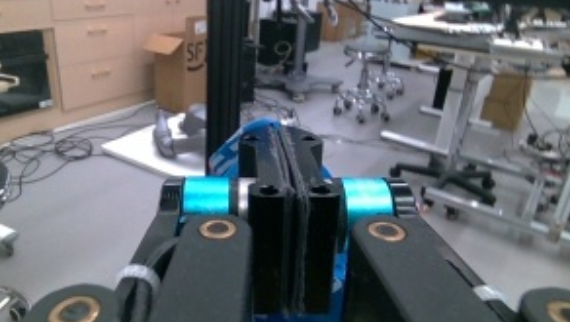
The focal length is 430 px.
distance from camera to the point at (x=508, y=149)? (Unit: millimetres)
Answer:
2712 millimetres
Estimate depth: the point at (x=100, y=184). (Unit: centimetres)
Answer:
192.9 centimetres
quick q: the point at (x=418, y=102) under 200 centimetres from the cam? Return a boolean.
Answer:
false
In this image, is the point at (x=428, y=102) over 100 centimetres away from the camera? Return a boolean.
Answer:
true
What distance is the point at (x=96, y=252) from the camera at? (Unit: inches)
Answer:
59.0 inches
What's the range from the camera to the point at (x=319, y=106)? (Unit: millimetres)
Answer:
3240 millimetres
